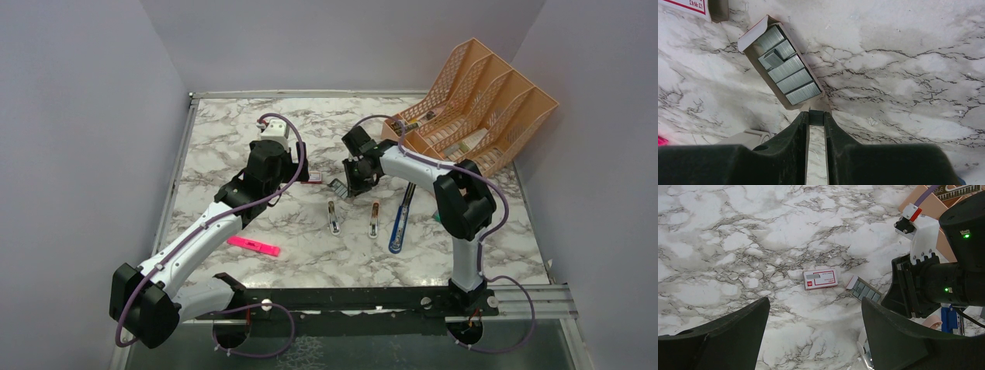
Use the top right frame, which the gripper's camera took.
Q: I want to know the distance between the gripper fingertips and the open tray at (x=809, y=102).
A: roughly 1.5cm
